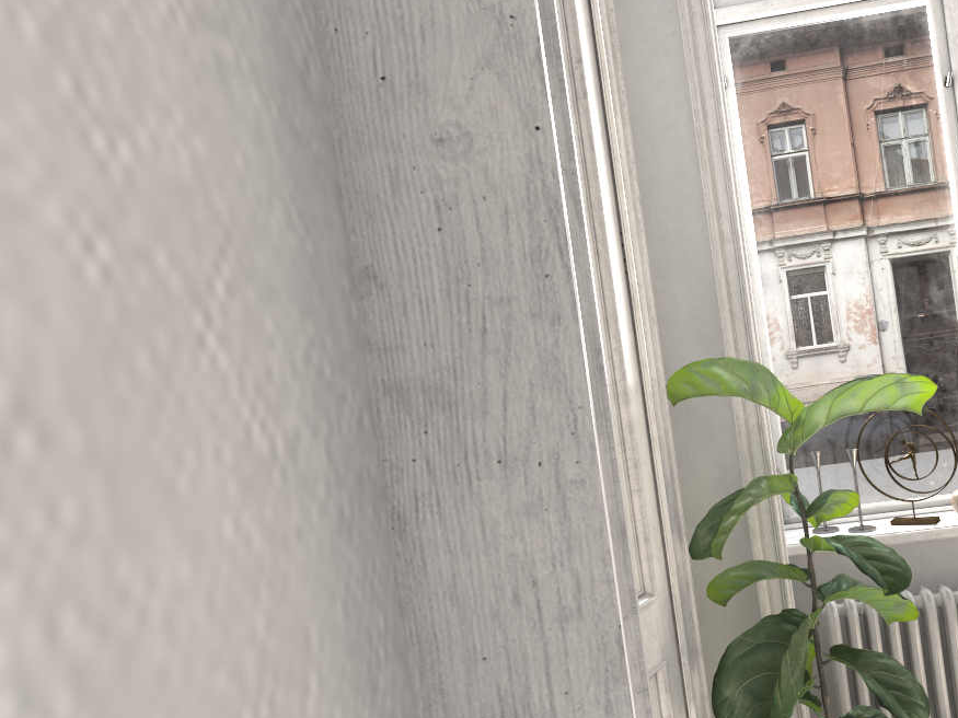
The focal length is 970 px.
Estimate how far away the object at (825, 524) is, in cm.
350.8
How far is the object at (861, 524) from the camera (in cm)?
343.8
